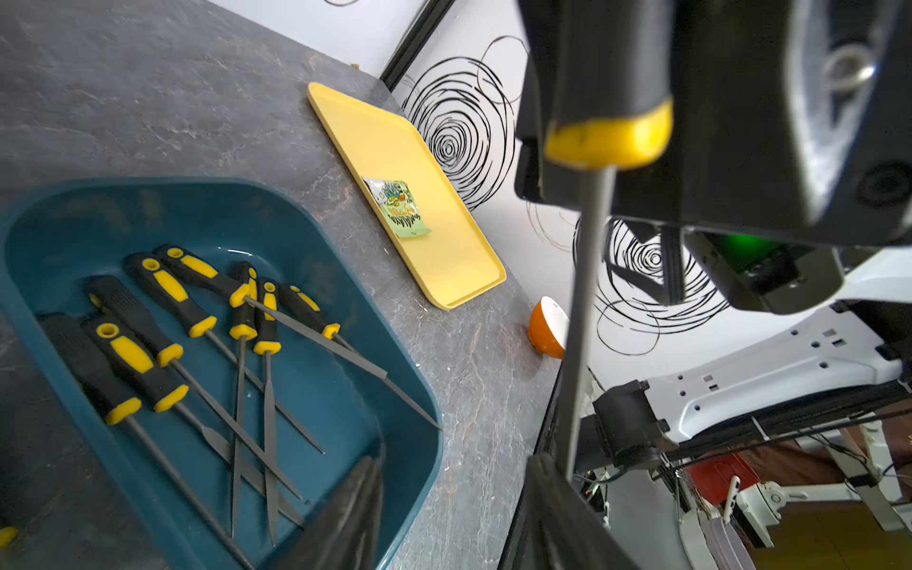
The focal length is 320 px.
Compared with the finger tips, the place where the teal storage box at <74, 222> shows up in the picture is higher.
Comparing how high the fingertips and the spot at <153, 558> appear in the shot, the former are higher.
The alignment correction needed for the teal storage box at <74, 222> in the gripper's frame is 210 mm to the left and 39 mm up.
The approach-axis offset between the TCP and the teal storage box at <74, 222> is 111 mm.
